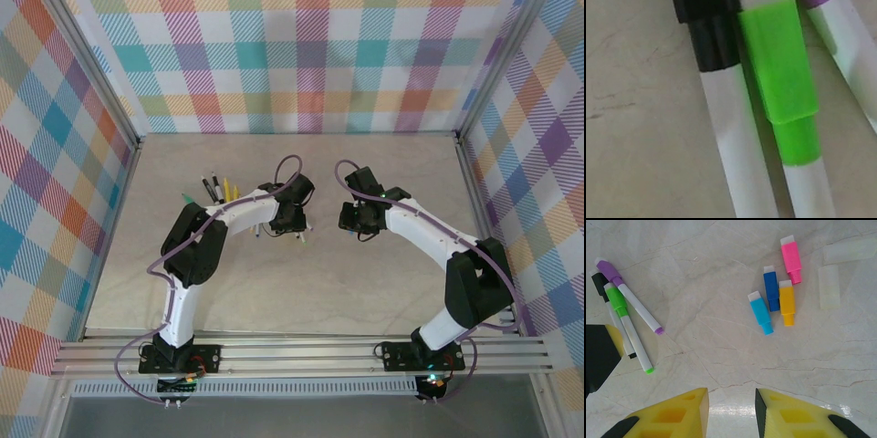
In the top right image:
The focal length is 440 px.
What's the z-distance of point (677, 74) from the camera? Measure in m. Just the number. 0.097
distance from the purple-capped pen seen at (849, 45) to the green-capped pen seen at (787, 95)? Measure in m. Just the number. 0.018
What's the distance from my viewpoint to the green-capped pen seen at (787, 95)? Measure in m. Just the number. 0.090
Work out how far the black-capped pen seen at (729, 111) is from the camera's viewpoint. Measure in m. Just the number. 0.093
